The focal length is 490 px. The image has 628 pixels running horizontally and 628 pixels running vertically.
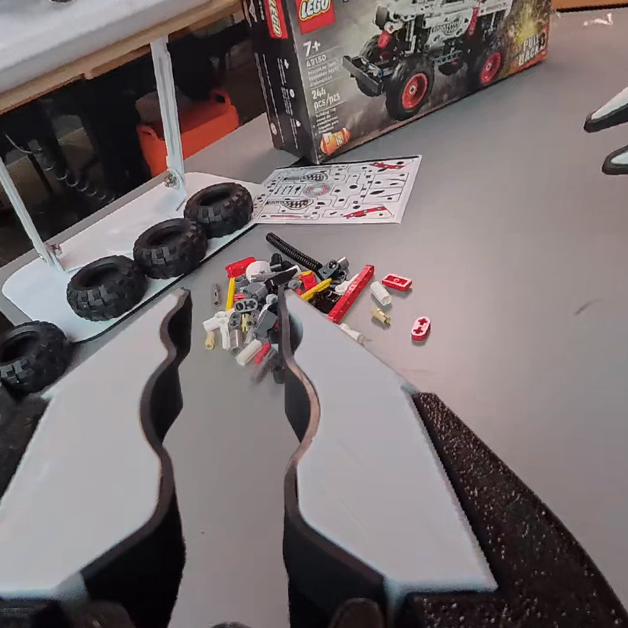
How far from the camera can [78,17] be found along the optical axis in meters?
0.278

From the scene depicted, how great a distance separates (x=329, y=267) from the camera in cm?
31.6

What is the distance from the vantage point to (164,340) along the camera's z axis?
107mm

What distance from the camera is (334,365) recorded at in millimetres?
104

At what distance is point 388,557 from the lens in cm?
6.7

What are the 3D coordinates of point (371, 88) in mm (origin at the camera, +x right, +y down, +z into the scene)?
(43, -192, 451)

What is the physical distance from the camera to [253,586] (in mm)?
180

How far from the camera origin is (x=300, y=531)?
0.234 ft

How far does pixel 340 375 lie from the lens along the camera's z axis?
0.102m

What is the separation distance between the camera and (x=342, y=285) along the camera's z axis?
307 millimetres

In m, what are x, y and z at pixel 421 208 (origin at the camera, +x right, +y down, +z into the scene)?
(0.072, -0.074, 0.374)
